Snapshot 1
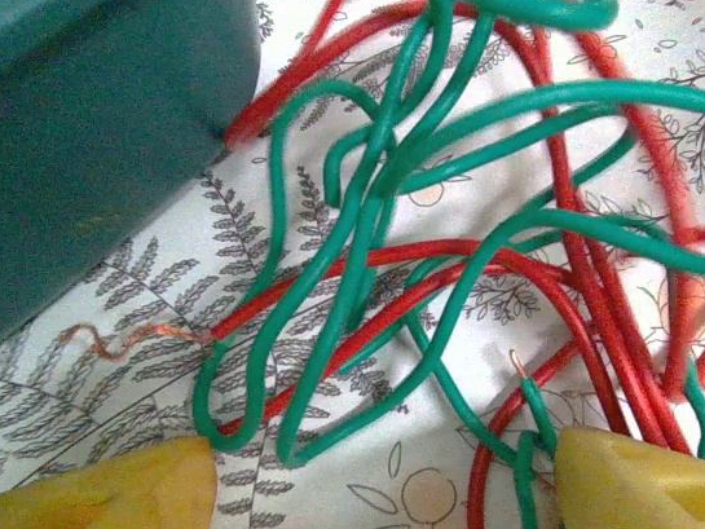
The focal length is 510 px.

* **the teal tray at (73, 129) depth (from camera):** 7.4 centimetres
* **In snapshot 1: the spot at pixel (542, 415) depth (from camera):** 9.9 centimetres
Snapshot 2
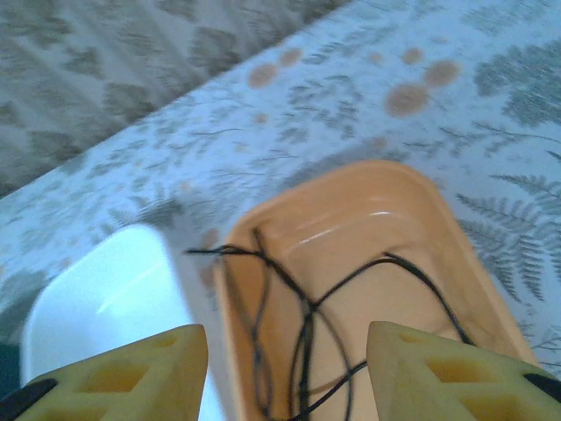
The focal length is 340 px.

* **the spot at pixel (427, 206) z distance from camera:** 22.9 centimetres
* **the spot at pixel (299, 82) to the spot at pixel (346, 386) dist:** 30.9 centimetres
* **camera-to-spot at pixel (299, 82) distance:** 39.0 centimetres
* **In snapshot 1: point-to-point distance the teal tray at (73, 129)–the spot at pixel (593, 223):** 8.1 centimetres
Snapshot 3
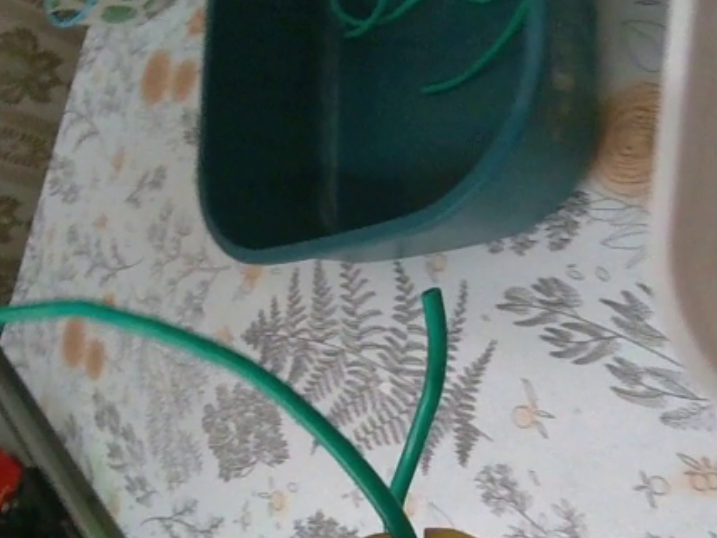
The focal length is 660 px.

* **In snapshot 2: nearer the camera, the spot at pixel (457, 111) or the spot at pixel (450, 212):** the spot at pixel (450, 212)
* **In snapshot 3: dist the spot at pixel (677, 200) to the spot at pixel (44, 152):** 64.4 centimetres
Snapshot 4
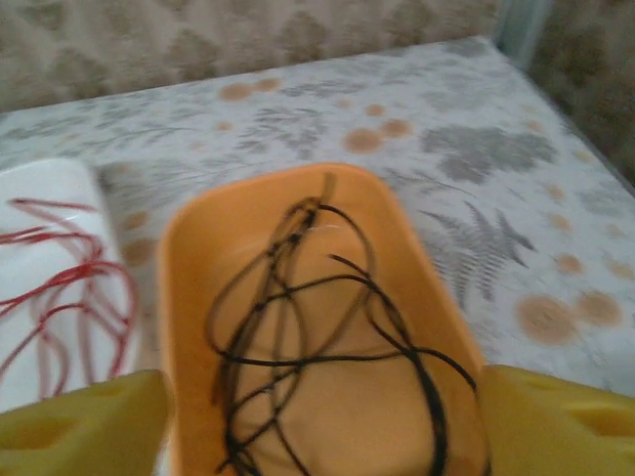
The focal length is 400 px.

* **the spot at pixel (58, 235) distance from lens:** 35.6 centimetres
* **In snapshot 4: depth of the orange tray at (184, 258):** 28.8 centimetres
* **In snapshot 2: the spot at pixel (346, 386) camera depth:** 24.5 centimetres
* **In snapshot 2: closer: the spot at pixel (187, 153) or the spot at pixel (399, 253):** the spot at pixel (399, 253)
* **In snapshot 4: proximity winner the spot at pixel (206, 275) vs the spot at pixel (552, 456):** the spot at pixel (552, 456)
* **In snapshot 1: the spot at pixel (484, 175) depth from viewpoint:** 12.1 centimetres
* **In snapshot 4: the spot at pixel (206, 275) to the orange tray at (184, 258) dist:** 3.2 centimetres
